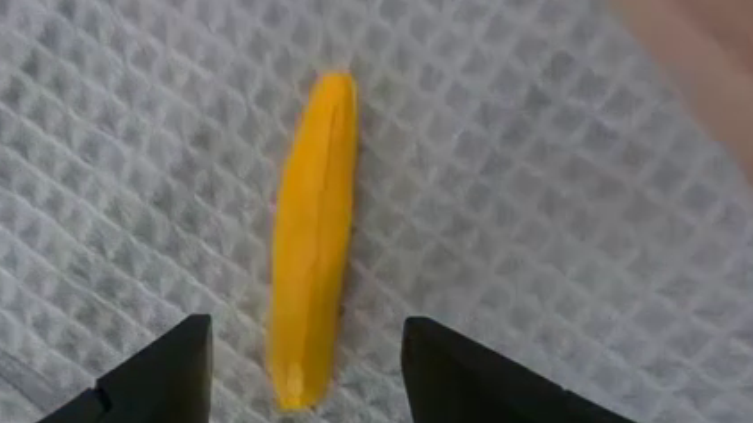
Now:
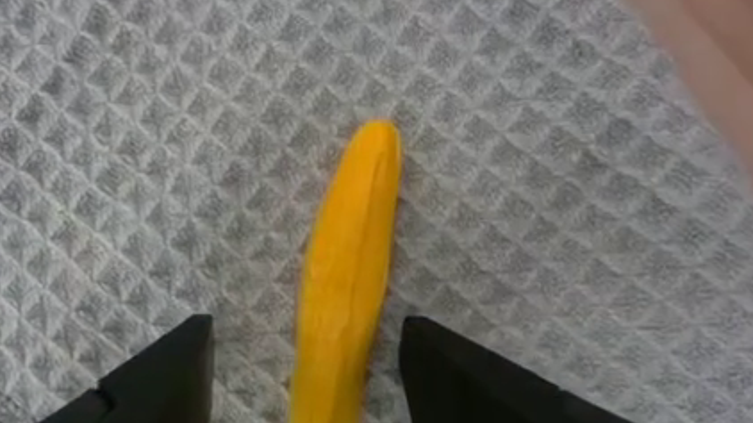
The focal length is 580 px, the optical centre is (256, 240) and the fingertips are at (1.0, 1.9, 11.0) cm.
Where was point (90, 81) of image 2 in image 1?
[64, 58]
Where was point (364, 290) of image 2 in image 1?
[330, 230]
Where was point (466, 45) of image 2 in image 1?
out of view
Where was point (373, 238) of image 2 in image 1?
[335, 184]
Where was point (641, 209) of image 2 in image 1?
[586, 139]
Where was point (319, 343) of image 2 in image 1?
[292, 283]
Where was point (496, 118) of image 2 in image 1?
[447, 62]
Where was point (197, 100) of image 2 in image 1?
[164, 68]
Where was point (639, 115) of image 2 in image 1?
[579, 48]
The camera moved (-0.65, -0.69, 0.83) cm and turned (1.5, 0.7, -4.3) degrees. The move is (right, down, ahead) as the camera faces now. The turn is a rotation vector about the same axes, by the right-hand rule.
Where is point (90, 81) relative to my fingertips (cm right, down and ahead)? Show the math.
Match in image 1: (64, 58)
Lens distortion: small
Without the rotation = (64, 58) rotated by (-1.5, -0.7, 4.3) degrees = (71, 60)
Disparity in y = 60 - 81 = -21 px
Pixels from centre = 60 - 240 = -180 px
Depth = (focal length * move down - pixels from centre * move ahead) / disparity = (580 * (-0.69) - (-180) * 0.83) / (-21) = (-400.2 - (-149.4)) / (-21) = -250.8 / (-21) = 11.9 cm
Right of the camera = (x - centre x) * depth / focal length = (90 - 256) * 11.9 / 580 = -3.4 cm
Down from the camera = (y - centre y) * depth / focal length = (81 - 240) * 11.9 / 580 = -3.3 cm
From the fingertips = (right, down, depth) - fingertips = (-3.4, -3.3, 11.9) - (1.0, 1.9, 11.0) = (-4.4, -5.2, 0.9) cm
Between the fingers? no
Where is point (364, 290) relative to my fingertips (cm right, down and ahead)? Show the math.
Match in image 1: (330, 230)
Lens distortion: small
Without the rotation = (330, 230) rotated by (-1.5, -0.7, 4.3) degrees = (323, 250)
Disparity in x = 323 - 364 = -41 px
Pixels from centre = 323 - 256 = 67 px
Depth = (focal length * move right - pixels from centre * move ahead) / disparity = (580 * (-0.65) - 67 * 0.83) / (-41) = (-377 - 55.61) / (-41) = -432.61 / (-41) = 10.6 cm
Right of the camera = (x - centre x) * depth / focal length = (364 - 256) * 10.6 / 580 = 2.0 cm
Down from the camera = (y - centre y) * depth / focal length = (290 - 240) * 10.6 / 580 = 0.9 cm
From the fingertips = (right, down, depth) - fingertips = (2.0, 0.9, 10.6) - (1.0, 1.9, 11.0) = (1.0, -1.0, -0.4) cm
Between the fingers? maybe
